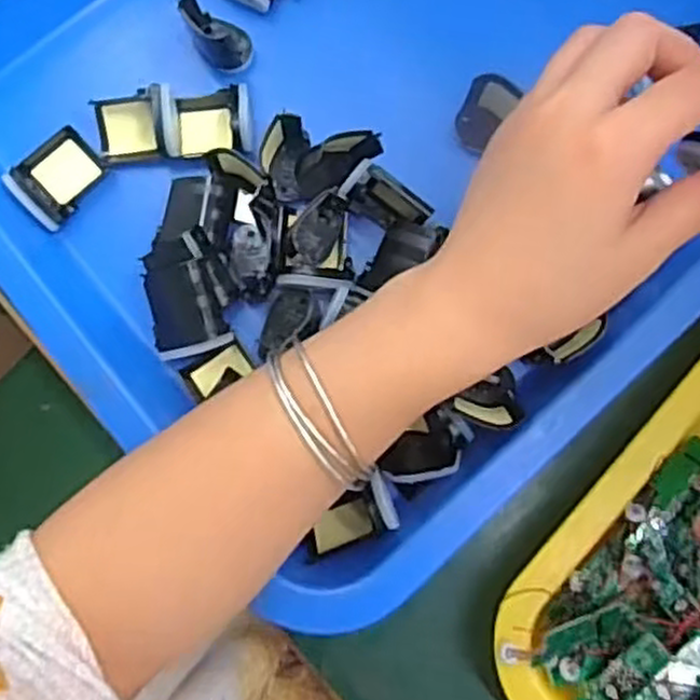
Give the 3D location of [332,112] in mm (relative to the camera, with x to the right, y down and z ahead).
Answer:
(-9, -122, 394)

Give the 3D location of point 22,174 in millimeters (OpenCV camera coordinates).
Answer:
(-157, -86, 373)

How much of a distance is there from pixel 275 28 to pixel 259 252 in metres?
0.126

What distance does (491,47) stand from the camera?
0.394 meters

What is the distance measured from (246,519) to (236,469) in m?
0.017

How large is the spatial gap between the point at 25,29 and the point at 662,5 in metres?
0.329

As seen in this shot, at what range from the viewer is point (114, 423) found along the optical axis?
1.143ft

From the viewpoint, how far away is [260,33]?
39.8cm

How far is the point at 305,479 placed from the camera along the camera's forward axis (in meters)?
0.288

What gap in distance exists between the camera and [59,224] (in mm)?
380

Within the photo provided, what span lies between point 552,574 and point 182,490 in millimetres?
158

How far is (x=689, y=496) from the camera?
365 millimetres

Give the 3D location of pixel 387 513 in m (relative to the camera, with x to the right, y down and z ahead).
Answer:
(0.015, 0.064, 0.346)

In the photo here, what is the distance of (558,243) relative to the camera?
0.833 ft

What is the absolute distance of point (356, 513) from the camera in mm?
369

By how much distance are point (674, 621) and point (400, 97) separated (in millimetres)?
264

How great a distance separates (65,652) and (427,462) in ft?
0.525

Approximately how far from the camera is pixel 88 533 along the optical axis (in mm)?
298
